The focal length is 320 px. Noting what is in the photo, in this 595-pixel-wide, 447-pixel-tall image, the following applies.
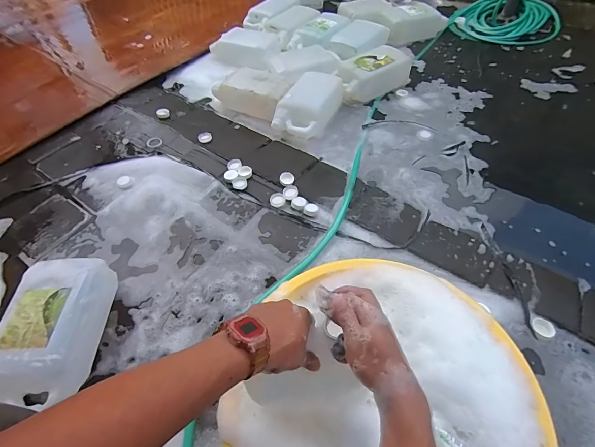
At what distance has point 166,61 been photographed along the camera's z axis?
1608mm

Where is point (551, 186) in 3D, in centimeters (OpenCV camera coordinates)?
(111.0, -16.3, 141.6)

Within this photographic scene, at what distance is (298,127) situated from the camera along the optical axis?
118.5cm

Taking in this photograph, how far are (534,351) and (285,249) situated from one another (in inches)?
24.27

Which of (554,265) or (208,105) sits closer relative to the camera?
(554,265)

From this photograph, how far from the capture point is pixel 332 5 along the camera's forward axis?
2.16 meters

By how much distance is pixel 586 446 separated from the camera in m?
0.60

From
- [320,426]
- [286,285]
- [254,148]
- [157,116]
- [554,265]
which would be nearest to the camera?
[320,426]

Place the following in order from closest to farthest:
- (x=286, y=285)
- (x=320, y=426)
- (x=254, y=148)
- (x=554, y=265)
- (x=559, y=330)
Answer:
(x=320, y=426)
(x=286, y=285)
(x=559, y=330)
(x=554, y=265)
(x=254, y=148)

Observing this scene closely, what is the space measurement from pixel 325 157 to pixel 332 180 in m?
0.12

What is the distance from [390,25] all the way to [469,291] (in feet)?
4.59

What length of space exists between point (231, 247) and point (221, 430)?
1.595 ft

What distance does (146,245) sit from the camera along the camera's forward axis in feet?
3.03

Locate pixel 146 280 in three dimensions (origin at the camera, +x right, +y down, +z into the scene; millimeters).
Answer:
(-401, 150, 859)

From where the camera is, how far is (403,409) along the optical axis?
1.092ft

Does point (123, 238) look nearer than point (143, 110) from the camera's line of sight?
Yes

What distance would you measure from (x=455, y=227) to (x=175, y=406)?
0.89 m

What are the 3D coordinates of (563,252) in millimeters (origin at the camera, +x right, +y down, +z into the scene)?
(721, 78, 875)

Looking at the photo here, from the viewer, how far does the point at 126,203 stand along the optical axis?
1.03 m

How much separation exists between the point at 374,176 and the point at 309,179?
0.714 feet

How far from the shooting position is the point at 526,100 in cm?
139.5

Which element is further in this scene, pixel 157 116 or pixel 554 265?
pixel 157 116

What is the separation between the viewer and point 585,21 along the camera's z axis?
178.6cm
